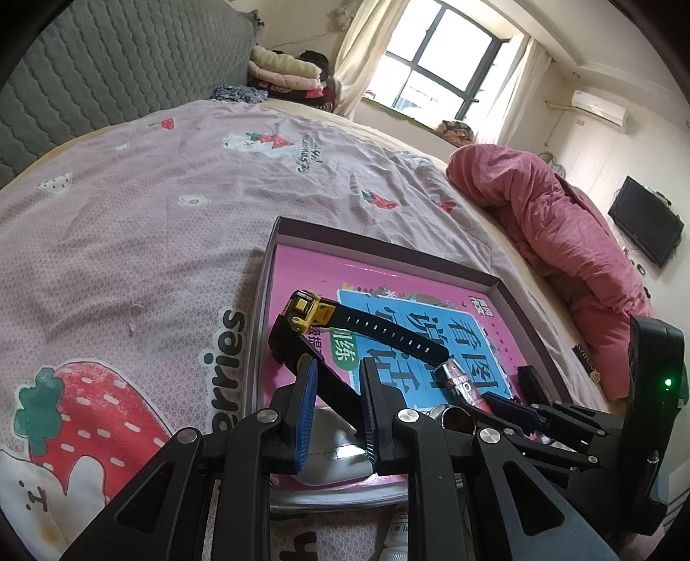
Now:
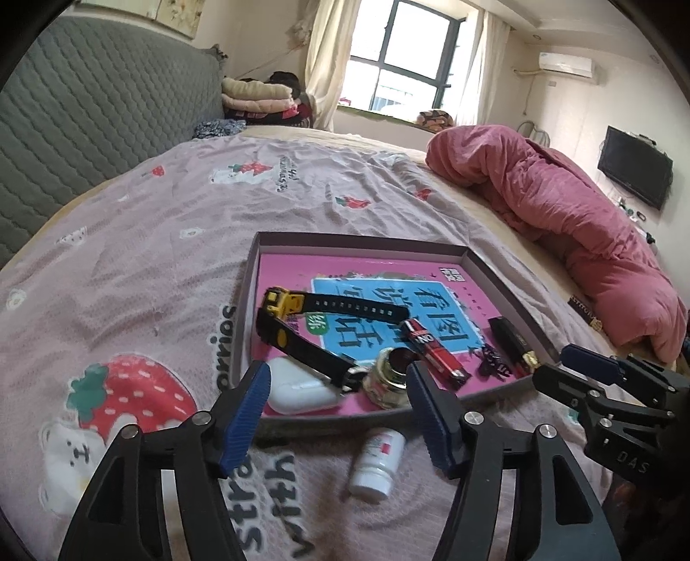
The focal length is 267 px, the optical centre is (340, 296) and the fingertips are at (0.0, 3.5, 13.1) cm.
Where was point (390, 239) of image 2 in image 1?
[421, 253]
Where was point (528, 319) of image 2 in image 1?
[552, 371]
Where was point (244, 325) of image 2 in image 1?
[256, 339]
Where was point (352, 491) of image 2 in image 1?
out of view
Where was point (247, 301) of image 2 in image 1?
[261, 307]
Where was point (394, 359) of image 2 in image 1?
[450, 425]
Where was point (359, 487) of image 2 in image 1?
out of view
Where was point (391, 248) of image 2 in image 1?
[423, 264]
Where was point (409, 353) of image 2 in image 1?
[463, 415]
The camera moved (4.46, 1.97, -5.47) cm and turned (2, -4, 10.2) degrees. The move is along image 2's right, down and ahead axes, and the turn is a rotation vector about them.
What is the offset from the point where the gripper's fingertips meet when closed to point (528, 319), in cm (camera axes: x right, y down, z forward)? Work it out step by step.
Match in image 1: (552, 371)
Lens distortion: too large to triangulate
Estimated depth ≈ 25.5 cm
Right of the camera ≈ 21.9 cm
Down from the camera ≈ 2.7 cm
Offset = (right, down, depth) - fingertips = (21.9, 2.7, 25.5) - (0.0, 3.5, 13.1) = (21.9, -0.8, 12.4) cm
Is that point where the fingertips would close? no
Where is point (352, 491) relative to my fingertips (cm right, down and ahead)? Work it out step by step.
Match in image 1: out of view, so can't triangulate
Estimated depth ≈ 12.7 cm
Right of the camera ≈ 0.7 cm
Down from the camera ≈ 11.6 cm
Offset = (right, down, depth) - fingertips = (0.7, 11.6, 12.7) - (0.0, 3.5, 13.1) = (0.7, 8.1, -0.4) cm
Is that point where the fingertips would close? no
